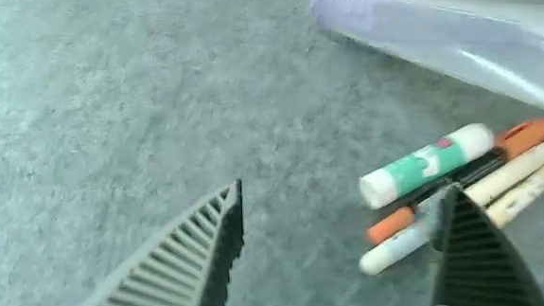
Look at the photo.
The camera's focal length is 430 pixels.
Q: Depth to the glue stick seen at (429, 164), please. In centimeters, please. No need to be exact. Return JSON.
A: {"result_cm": 24}
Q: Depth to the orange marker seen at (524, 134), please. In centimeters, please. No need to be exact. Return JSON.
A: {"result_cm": 26}
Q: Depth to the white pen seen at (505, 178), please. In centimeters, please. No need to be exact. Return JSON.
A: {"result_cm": 24}
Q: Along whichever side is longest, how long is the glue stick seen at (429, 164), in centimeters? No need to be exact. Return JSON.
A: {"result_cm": 9}
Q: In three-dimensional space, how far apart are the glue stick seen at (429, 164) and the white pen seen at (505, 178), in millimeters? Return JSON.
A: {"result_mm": 45}
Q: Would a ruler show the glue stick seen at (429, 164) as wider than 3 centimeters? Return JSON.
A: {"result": false}
